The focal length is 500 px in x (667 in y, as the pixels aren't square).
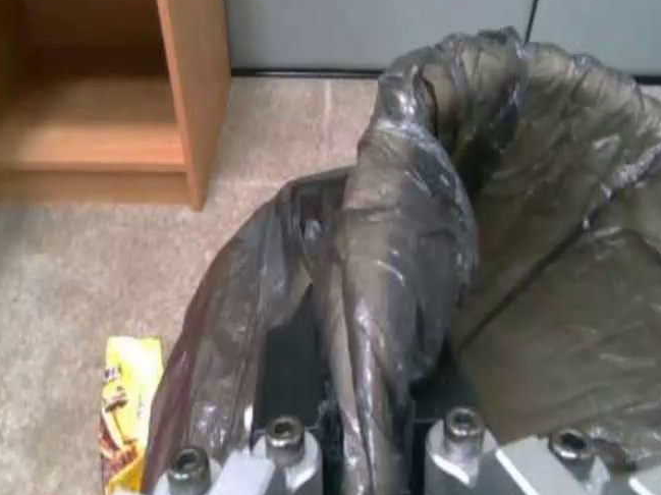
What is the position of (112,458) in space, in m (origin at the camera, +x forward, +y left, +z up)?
(0.540, 0.245, -0.178)

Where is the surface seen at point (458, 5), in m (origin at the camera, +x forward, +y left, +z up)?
(0.943, -0.229, 0.325)

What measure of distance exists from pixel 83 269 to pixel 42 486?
0.26 metres

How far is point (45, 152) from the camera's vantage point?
78.3 centimetres

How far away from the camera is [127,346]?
588 mm

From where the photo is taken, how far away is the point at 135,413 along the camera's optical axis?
571 mm

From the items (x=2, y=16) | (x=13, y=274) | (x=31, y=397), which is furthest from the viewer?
(x=2, y=16)

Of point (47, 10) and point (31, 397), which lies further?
point (47, 10)

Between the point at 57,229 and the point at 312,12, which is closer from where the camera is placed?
the point at 57,229

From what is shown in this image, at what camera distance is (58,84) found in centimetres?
89.5

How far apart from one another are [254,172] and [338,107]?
0.21m

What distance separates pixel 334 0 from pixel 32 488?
0.76m

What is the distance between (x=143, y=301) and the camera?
2.263 ft

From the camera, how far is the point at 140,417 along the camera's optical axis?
0.57 m

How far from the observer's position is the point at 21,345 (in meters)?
0.64

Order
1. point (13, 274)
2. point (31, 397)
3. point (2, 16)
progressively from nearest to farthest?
point (31, 397) < point (13, 274) < point (2, 16)

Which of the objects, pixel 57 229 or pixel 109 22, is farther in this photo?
pixel 109 22

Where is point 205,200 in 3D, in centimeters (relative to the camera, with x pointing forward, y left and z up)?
(81.6, 20.5, 5.7)

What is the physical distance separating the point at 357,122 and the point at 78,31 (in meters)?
0.56

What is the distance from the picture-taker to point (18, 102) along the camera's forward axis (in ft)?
2.81

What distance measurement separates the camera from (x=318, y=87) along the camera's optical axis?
1.01m

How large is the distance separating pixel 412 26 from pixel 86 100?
1.961 feet

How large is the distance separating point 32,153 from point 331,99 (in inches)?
20.76
